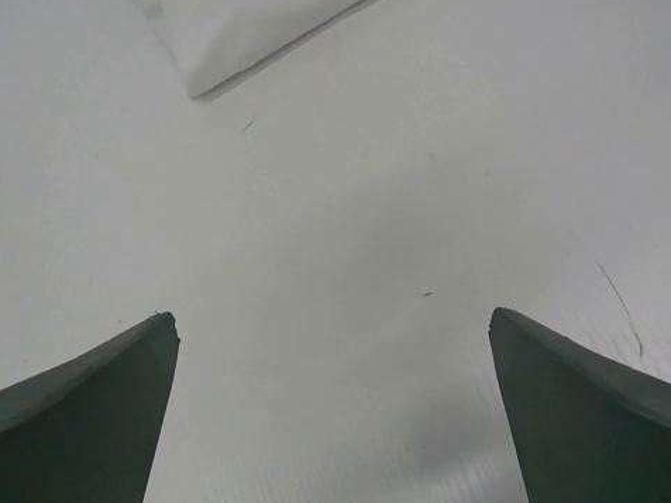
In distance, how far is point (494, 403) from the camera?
10.68 inches

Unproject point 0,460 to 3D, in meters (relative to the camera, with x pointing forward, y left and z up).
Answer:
(0.072, 0.045, -0.028)

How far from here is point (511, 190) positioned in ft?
0.975

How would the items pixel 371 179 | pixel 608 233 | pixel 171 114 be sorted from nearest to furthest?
pixel 608 233, pixel 371 179, pixel 171 114

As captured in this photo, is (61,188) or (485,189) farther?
(61,188)

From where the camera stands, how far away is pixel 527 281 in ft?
0.922

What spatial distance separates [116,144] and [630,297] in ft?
1.185

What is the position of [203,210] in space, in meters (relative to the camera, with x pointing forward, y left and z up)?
(0.370, 0.088, 0.027)

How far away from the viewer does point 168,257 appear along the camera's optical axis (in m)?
0.370

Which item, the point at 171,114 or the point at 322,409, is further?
the point at 171,114

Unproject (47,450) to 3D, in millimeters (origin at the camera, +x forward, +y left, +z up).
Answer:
(83, 44, -31)

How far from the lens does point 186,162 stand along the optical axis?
387mm

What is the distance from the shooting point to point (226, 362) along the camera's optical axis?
0.332 meters

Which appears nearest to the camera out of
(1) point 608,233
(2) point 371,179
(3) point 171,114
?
(1) point 608,233

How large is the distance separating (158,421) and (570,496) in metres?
0.094

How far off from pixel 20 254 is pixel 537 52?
1.292ft

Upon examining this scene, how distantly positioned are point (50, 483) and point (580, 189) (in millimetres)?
272

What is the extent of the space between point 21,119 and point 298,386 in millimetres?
350

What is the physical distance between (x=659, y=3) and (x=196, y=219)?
11.82 inches

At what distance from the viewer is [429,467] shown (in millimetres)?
274

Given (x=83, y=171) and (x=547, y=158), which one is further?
(x=83, y=171)

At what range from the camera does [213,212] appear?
14.42 inches

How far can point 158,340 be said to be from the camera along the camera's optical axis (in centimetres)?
13.5
